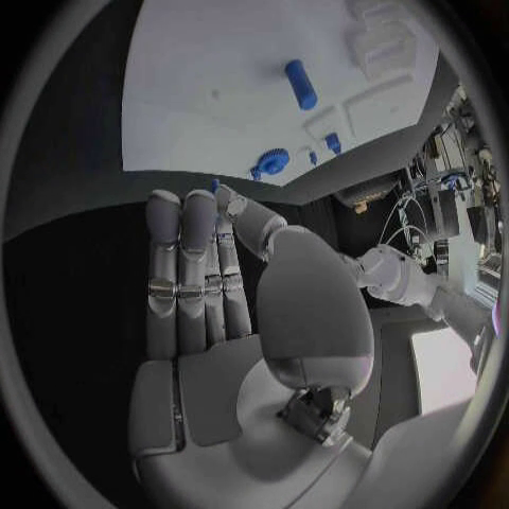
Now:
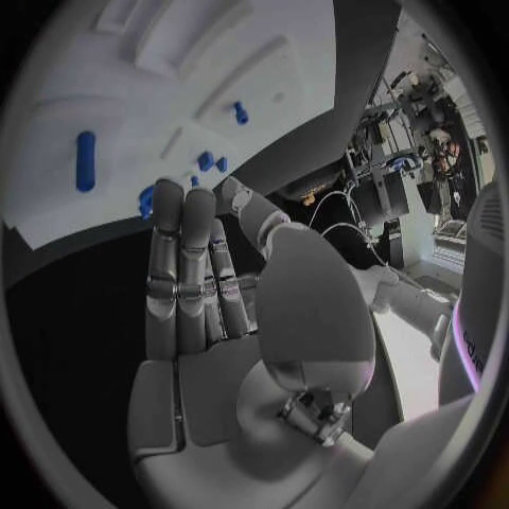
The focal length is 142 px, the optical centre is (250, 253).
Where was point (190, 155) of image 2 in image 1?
[320, 132]
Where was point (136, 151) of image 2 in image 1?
[295, 107]
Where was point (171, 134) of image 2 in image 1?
[324, 107]
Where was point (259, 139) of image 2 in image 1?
[364, 136]
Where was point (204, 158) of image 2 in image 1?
[331, 138]
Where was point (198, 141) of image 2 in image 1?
[333, 123]
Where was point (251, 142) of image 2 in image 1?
[358, 137]
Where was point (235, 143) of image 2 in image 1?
[350, 134]
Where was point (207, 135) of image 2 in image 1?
[341, 120]
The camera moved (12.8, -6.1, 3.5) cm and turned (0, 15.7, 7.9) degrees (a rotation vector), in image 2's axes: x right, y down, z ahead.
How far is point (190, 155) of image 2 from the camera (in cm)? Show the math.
Match in image 1: (320, 132)
Lens distortion: too large to triangulate
Depth ≈ 17.9 cm
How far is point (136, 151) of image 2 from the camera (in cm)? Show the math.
Match in image 1: (295, 107)
Lens distortion: too large to triangulate
Depth ≈ 11.5 cm
